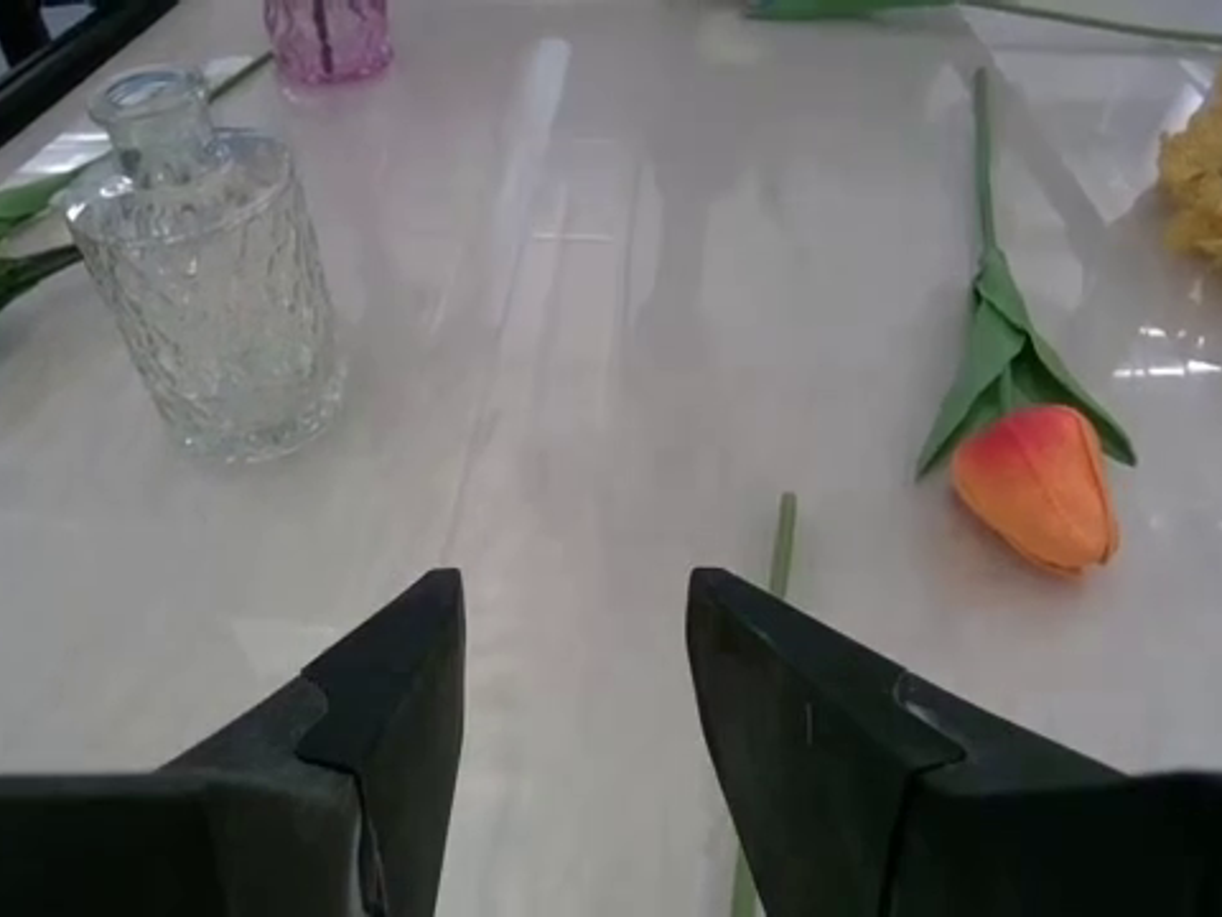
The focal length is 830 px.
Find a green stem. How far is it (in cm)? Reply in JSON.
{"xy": [1207, 39], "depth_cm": 42.3}
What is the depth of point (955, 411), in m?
0.249
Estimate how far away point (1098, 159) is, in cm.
35.8
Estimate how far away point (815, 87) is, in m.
0.424
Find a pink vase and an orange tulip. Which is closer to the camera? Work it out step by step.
Pink vase: at (319, 39), depth: about 44.6 cm
Orange tulip: at (1027, 469), depth: about 20.7 cm
Depths: 20.7 < 44.6
Answer: orange tulip
